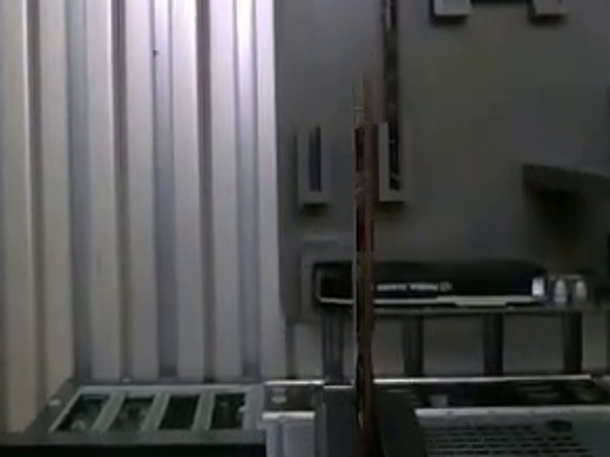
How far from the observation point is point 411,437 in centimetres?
13.9

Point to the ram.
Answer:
[365,237]

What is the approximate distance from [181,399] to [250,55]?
0.523 feet

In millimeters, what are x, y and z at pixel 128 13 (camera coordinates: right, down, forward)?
(-83, -101, 382)

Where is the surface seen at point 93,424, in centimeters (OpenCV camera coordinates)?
(-8.4, 7.8, 33.6)

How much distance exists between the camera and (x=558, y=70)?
1.271 ft

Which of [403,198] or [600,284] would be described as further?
[403,198]

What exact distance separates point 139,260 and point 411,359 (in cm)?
13.9

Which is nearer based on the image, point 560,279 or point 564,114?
point 560,279

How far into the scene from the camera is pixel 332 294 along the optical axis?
328mm

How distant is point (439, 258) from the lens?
1.293ft

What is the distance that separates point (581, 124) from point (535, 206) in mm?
45

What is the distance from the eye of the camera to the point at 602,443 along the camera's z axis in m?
0.322

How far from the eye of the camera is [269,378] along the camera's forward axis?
1.322 feet

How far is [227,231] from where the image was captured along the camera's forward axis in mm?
395

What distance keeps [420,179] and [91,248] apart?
6.23 inches

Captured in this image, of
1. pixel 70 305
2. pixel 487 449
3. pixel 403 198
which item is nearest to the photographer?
pixel 487 449

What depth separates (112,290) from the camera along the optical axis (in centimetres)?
39.5
